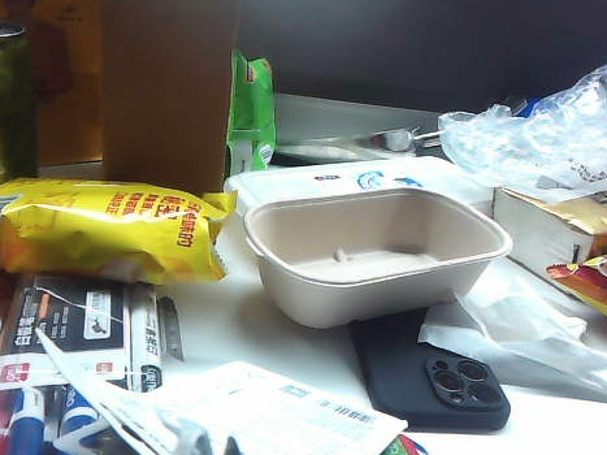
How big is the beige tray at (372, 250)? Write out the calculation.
Real size ≈ 18.3 cm
Opposite edges: (259, 271), (508, 234)
Size in pixels = √((508 − 259)² + (271 − 234)²) = 252 px
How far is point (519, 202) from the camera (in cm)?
50.1
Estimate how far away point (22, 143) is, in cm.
46.4
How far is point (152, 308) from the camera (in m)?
0.35
